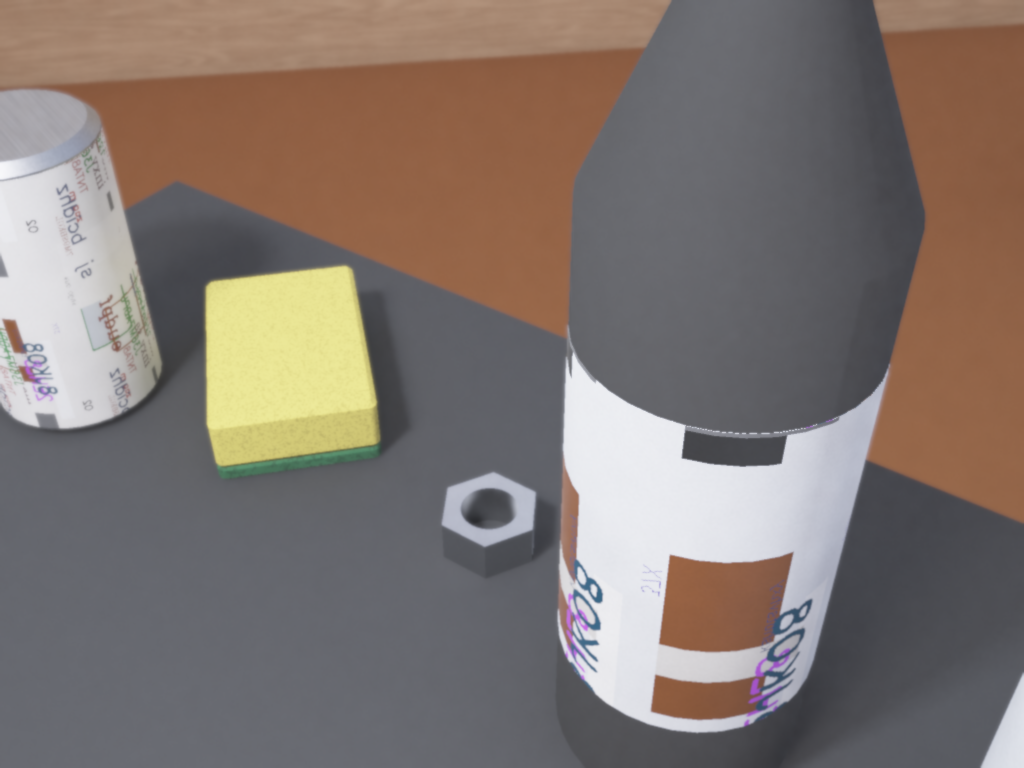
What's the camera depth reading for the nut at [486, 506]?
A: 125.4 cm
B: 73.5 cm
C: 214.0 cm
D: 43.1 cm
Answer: D
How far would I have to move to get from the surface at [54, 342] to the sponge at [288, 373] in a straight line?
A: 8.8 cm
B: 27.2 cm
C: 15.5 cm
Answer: A
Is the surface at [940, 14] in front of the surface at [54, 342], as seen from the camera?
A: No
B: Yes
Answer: A
